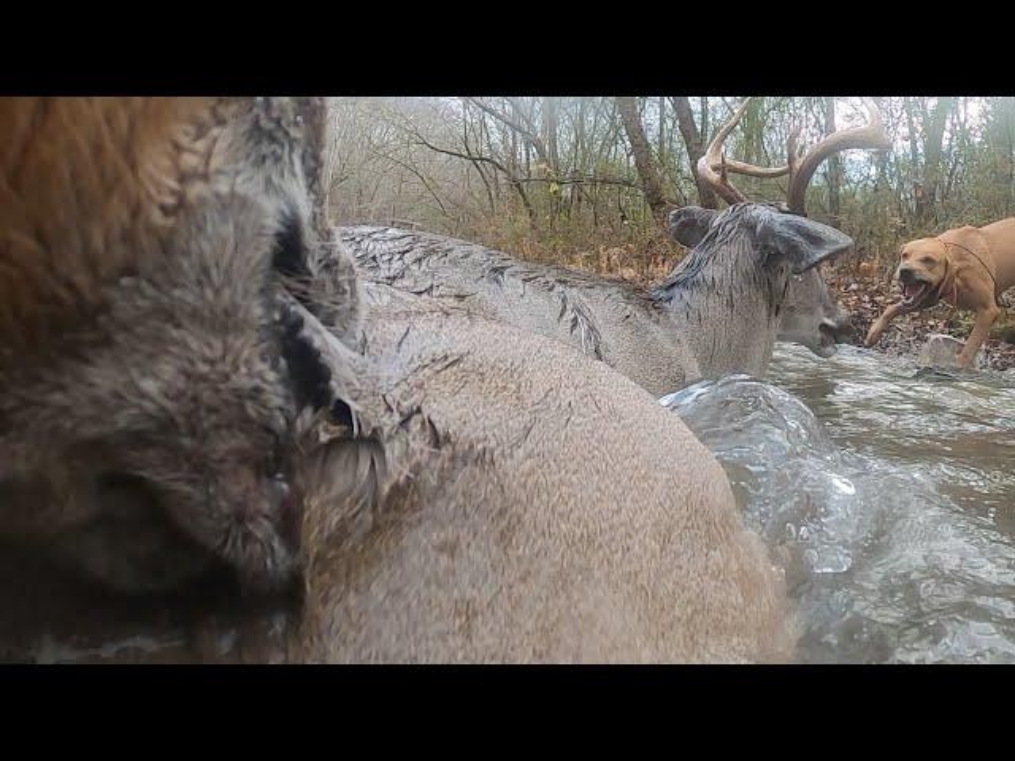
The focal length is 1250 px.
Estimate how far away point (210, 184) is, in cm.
111.0
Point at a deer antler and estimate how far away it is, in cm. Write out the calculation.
Position in the image: (795, 157)
Edge pixels: (700, 176), (887, 135)
Size in the image = √((887 - 700)² + (176 - 135)²) = 191 px
Physical size ≈ 40.9 cm
Distance = focal length · physical size / size in the image = 1250 · 40.9 / 191 = 267.7 cm
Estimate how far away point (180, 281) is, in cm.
110.5
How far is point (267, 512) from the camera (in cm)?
112.5
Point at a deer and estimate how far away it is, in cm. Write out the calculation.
Position in the image: (677, 309)
Edge pixels: (368, 276), (849, 248)
Size in the image = √((849 - 368)² + (276 - 248)²) = 482 px
Physical size ≈ 90.6 cm
Distance = focal length · physical size / size in the image = 1250 · 90.6 / 482 = 235.0 cm
